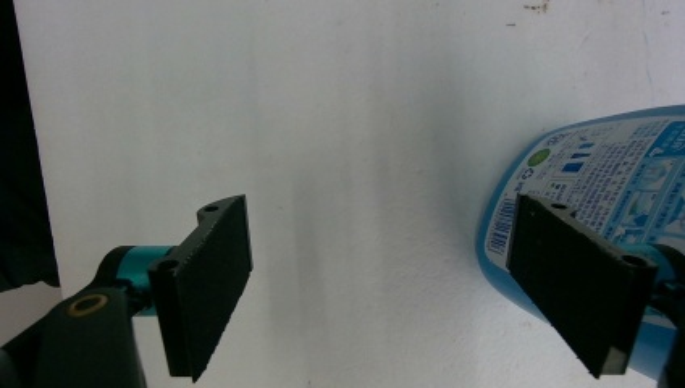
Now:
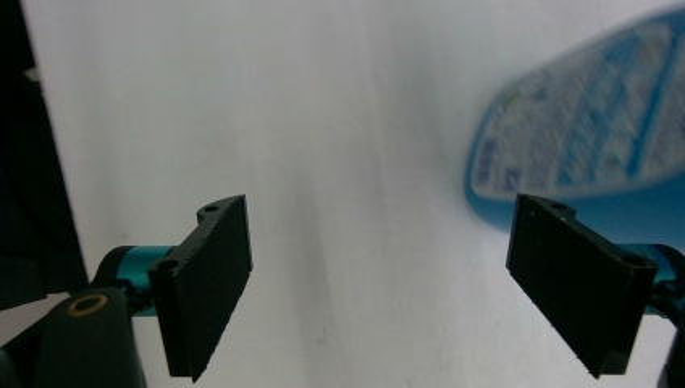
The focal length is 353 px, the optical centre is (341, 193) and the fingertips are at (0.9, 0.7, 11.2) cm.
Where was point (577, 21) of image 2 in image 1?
[621, 73]
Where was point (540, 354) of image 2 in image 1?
out of view
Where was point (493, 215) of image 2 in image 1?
[506, 285]
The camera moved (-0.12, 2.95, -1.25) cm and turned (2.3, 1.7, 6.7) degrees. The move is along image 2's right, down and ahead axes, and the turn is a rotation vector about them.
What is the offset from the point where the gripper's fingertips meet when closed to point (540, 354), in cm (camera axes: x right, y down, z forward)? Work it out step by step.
In image 1: out of view, so can't triangulate
Estimated depth: about 20.5 cm
Right of the camera: about 11.7 cm
Down from the camera: about 9.5 cm
From the fingertips = (right, down, depth) - fingertips = (11.7, 9.5, 20.5) - (0.9, 0.7, 11.2) = (10.8, 8.8, 9.3) cm
Would the fingertips close on that exact spot? no
